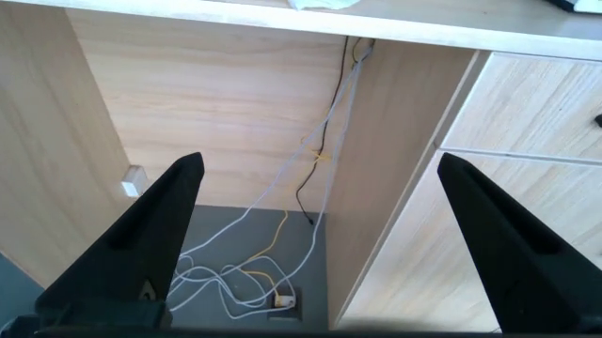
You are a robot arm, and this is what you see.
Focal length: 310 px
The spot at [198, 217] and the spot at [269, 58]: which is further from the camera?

spot at [198, 217]

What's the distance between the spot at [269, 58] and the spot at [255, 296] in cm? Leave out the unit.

73.5

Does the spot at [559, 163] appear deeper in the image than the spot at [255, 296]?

no

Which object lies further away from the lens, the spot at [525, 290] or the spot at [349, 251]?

spot at [349, 251]

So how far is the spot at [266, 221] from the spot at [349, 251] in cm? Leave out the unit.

47.6

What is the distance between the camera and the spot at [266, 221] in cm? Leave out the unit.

120.5

